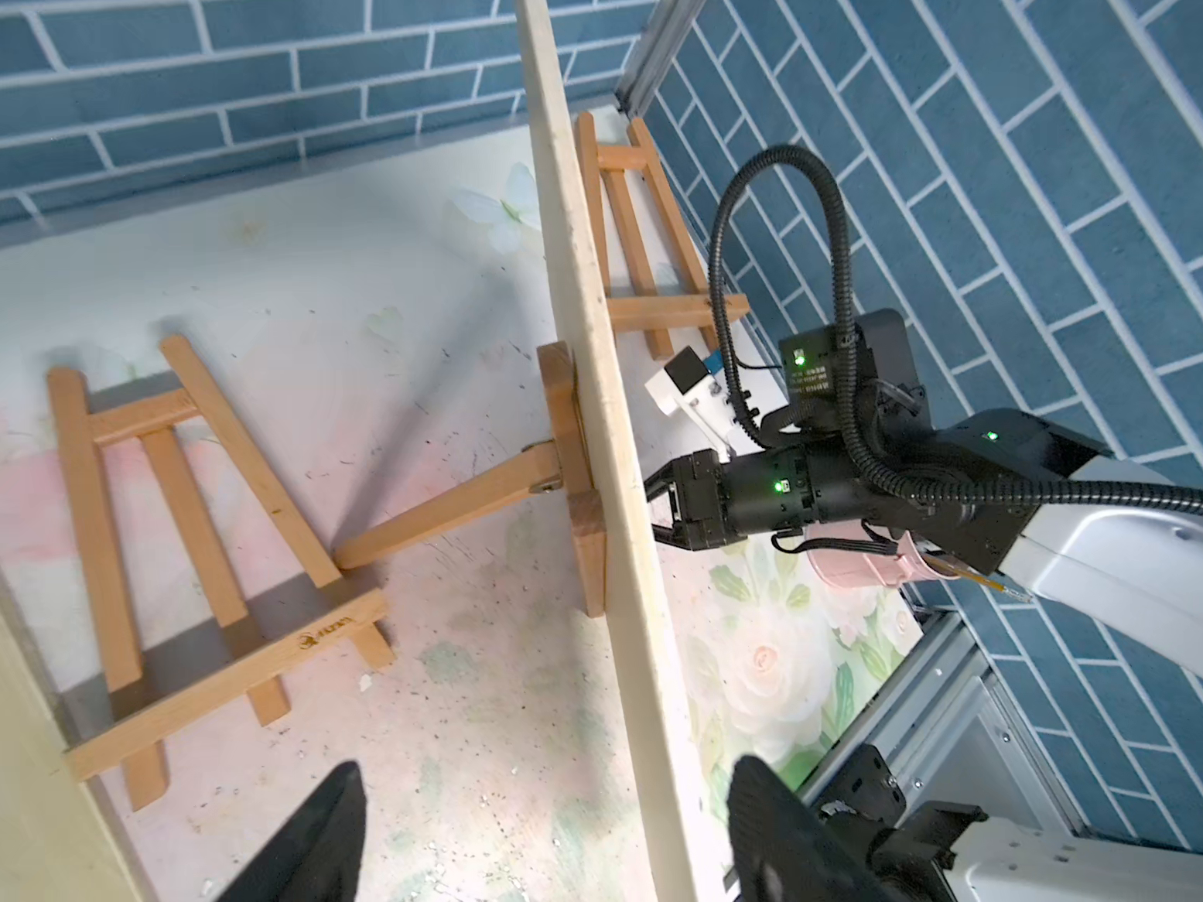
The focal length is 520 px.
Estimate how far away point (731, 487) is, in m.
0.37
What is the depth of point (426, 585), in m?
0.43
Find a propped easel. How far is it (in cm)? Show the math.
Pixel: (149, 716)
Edges: (48, 374), (235, 697)
Size in the image = √((235 - 48)² + (697 - 374)²) = 373 px
True size ≈ 24.1 cm
Depth = focal length · true size / size in the image = 520 · 24.1 / 373 = 33.6 cm
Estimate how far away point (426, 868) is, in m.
0.39
